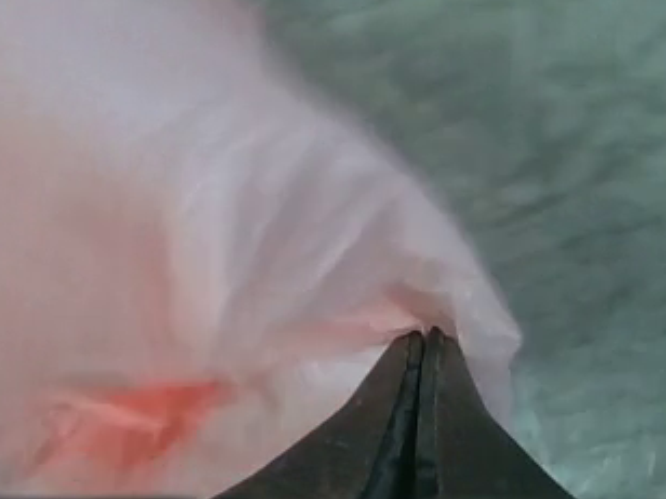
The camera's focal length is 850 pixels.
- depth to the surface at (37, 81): 22.1 cm.
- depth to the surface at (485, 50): 20.4 cm.
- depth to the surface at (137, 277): 21.8 cm.
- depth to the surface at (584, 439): 20.6 cm.
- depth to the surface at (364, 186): 20.1 cm.
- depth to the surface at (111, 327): 22.2 cm.
